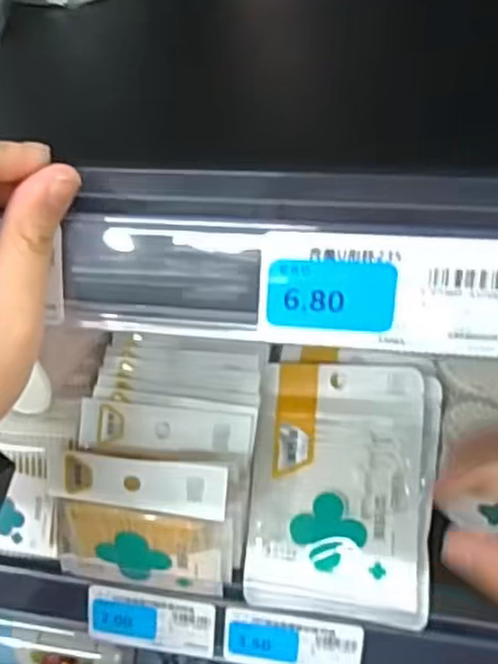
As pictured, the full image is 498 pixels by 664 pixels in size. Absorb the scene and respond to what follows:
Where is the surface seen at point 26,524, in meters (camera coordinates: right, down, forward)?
(-0.138, 0.121, 0.429)

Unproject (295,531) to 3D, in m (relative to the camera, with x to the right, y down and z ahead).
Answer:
(0.027, 0.120, 0.433)

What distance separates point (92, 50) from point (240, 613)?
35.5cm

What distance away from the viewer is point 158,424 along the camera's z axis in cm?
42.5

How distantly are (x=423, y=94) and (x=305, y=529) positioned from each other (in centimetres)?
30.5

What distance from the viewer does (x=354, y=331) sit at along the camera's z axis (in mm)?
250

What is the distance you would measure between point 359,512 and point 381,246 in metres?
0.229

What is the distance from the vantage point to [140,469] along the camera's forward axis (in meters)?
0.393

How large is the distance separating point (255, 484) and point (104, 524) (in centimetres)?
9.8

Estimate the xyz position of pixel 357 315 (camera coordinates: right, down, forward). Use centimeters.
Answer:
(3.6, -0.5, 24.8)

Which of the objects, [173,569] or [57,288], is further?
[173,569]

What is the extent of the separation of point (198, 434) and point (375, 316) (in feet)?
0.665

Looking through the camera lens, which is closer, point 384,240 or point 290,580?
point 384,240

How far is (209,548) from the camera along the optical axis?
0.405 m

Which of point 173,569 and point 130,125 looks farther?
point 130,125

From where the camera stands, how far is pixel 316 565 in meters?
0.425

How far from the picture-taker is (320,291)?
24.7 cm

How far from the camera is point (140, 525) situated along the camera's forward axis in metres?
0.403

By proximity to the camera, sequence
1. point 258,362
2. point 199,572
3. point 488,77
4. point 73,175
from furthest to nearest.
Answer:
1. point 488,77
2. point 258,362
3. point 199,572
4. point 73,175

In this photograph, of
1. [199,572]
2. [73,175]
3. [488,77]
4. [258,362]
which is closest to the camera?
[73,175]

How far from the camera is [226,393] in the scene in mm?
439

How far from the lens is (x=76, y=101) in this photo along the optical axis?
43.7cm

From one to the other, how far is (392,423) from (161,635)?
0.192 meters
